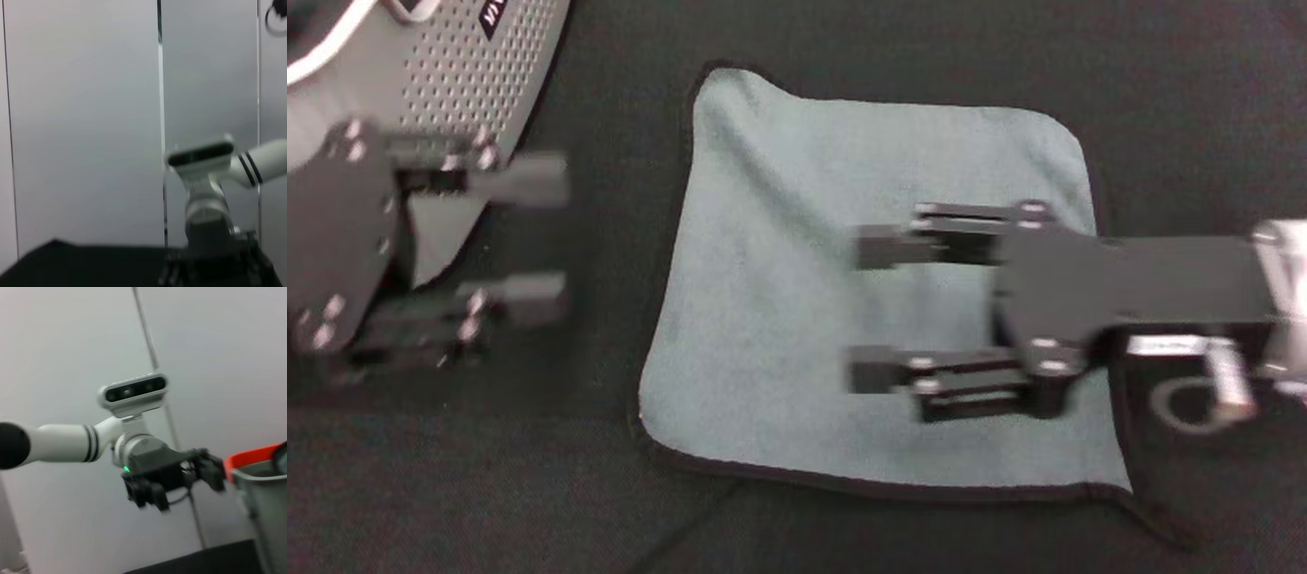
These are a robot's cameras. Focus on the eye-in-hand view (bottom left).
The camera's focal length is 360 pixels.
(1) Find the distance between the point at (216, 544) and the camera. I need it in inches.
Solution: 28.8
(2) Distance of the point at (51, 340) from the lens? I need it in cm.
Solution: 73.7
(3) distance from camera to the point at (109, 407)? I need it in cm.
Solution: 49.2
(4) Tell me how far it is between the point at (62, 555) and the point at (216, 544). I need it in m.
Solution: 0.312
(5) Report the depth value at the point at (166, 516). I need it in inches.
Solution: 28.8
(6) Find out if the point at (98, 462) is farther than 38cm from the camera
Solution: yes
